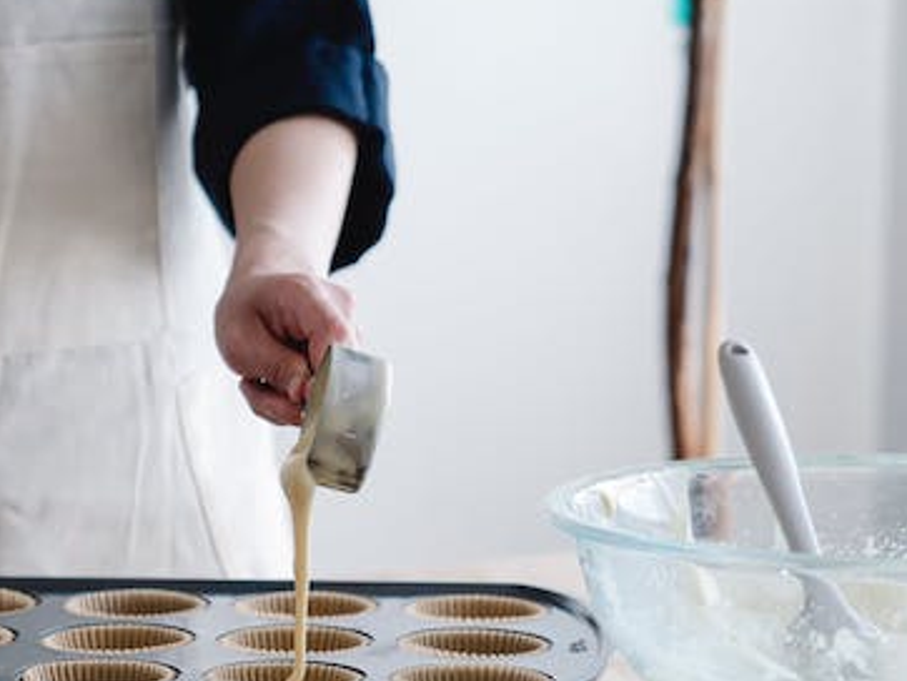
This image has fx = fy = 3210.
Query: From the camera, how far is the muffin tin?
Result: around 160 cm
Query: depth from camera for the metal measuring cup seen at (344, 416)
Result: around 149 cm
Query: Tell me the distance from the camera to the spatula.
Result: around 161 cm
Query: What's the range from the camera to point (241, 53)?
Result: around 201 cm
Query: Point (176, 251) is how far from the camera?
Result: around 214 cm
Query: how far away is point (106, 189) from the camera in this shot
Result: around 210 cm
